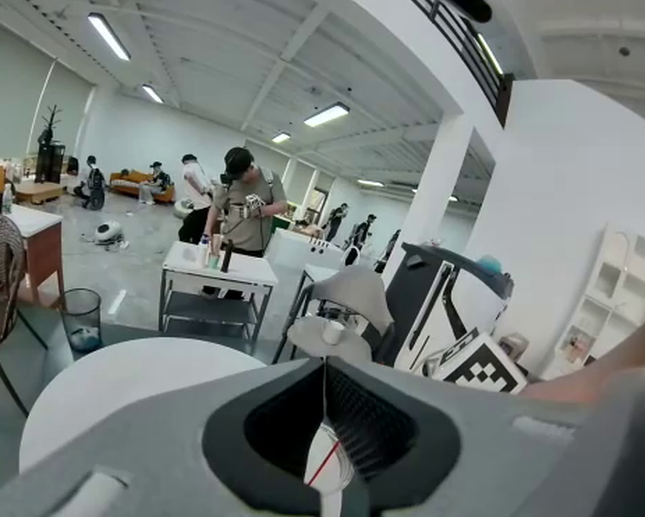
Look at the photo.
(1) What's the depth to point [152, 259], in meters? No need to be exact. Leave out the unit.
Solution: 2.4
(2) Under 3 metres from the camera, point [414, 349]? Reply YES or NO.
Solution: YES
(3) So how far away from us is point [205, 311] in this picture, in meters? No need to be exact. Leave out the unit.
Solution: 1.4
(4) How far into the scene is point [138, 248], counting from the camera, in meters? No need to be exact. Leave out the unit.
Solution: 2.5
